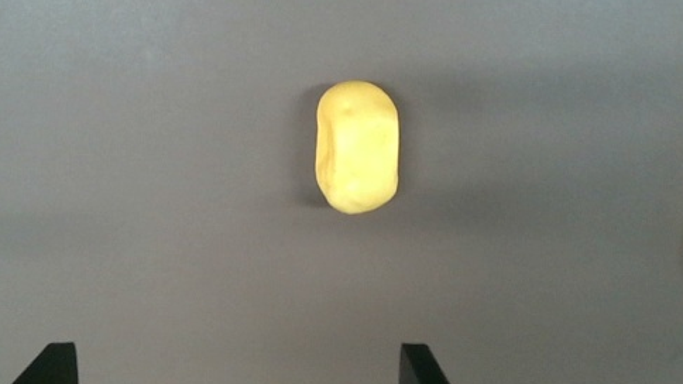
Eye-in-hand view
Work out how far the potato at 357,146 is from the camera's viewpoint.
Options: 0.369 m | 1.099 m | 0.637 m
0.369 m
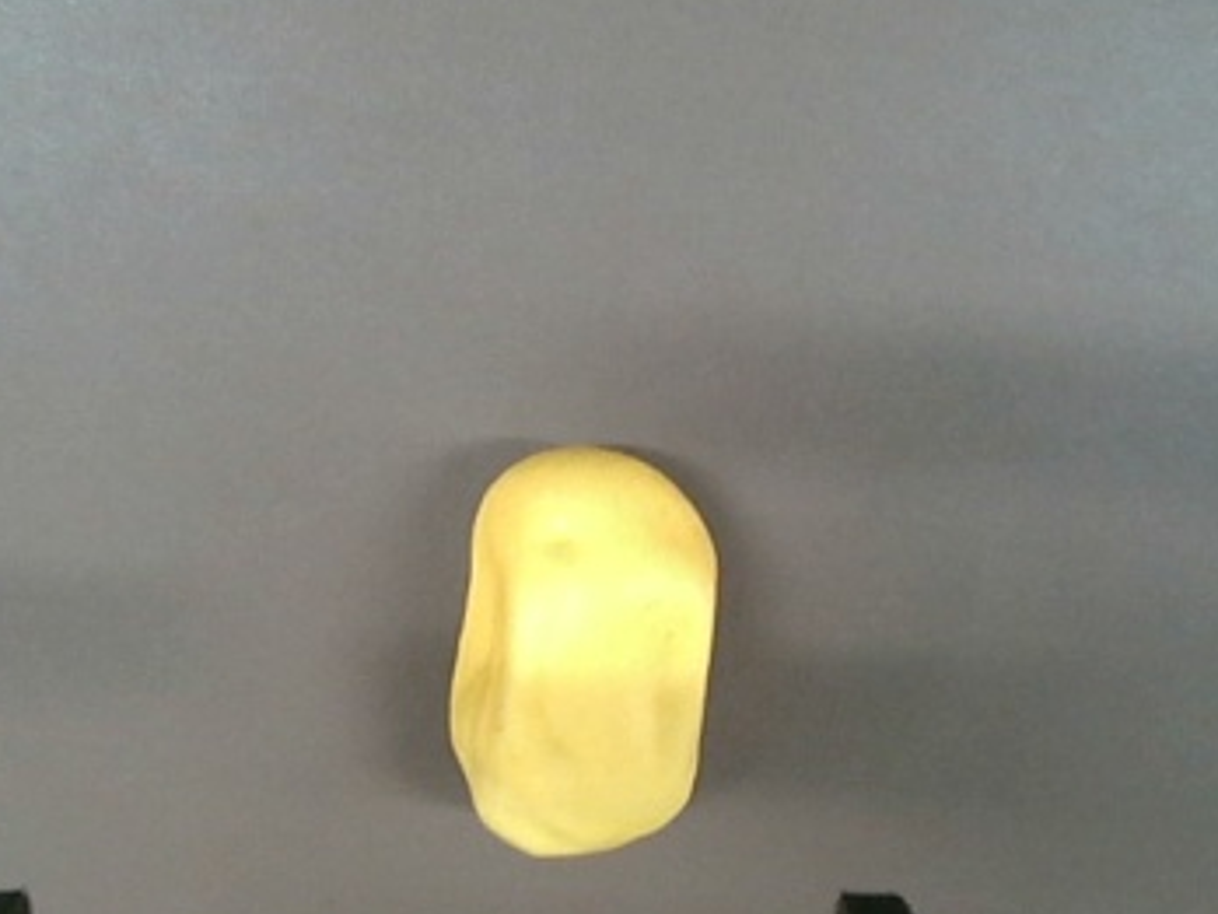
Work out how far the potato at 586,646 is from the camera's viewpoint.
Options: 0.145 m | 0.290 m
0.290 m
